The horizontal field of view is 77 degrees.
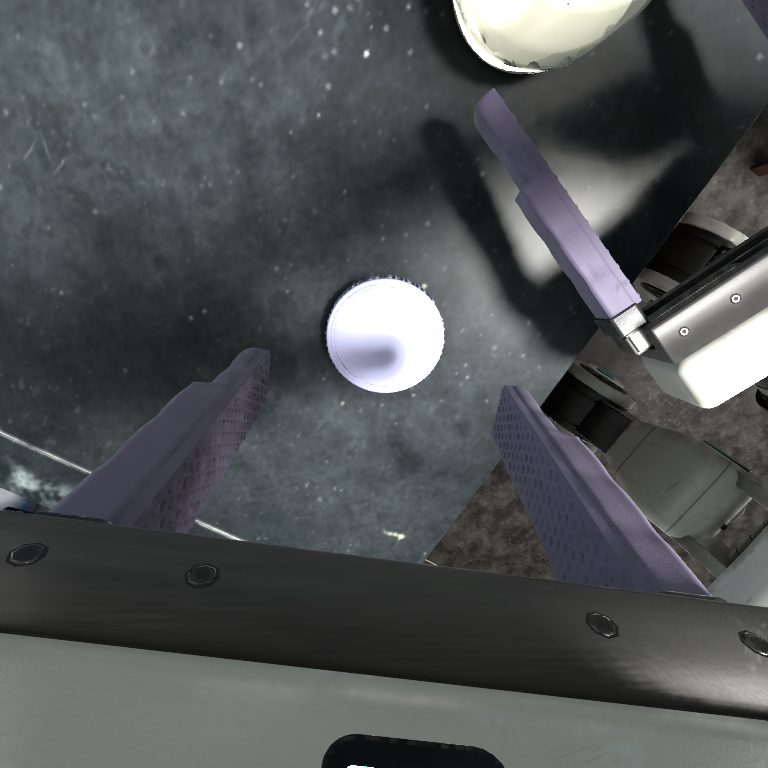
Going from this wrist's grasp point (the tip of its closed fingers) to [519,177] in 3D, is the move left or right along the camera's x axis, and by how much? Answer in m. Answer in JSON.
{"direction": "right", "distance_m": 0.065}

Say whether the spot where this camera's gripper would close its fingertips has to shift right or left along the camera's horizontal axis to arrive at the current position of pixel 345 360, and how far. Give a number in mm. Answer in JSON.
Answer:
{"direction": "left", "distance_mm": 25}

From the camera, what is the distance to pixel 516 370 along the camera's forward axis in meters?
0.33

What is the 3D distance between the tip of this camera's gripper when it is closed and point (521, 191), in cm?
11.5

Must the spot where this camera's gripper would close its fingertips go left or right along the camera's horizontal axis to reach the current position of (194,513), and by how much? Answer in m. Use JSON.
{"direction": "left", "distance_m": 0.051}

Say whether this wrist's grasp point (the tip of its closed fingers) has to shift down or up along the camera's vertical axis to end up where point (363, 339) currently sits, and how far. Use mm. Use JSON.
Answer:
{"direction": "up", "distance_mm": 32}

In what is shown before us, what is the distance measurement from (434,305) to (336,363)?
0.07m

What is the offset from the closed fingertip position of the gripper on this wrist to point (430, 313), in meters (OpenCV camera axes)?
(0.029, -0.048, 0.090)

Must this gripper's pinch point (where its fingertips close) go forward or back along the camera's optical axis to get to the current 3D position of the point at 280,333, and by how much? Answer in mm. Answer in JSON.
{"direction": "forward", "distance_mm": 109}

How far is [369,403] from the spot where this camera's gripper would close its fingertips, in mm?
128

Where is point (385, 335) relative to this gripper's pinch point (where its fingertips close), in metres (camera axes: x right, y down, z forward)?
(0.001, -0.035, 0.095)

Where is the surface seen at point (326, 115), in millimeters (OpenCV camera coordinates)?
(-33, -153, 273)

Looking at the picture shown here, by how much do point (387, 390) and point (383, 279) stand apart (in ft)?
0.24

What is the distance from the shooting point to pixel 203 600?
2.53 inches

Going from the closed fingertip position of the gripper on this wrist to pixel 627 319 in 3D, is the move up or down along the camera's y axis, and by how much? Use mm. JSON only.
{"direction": "up", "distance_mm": 34}

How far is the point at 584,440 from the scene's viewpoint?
2.448ft

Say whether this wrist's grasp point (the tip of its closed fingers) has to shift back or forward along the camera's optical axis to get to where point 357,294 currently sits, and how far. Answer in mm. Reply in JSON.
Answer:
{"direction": "forward", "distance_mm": 86}

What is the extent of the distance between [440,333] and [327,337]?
2.80 inches

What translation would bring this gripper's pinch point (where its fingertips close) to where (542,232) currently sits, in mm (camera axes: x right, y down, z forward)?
(78, -79, 29)

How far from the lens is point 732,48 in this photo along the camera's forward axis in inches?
10.33
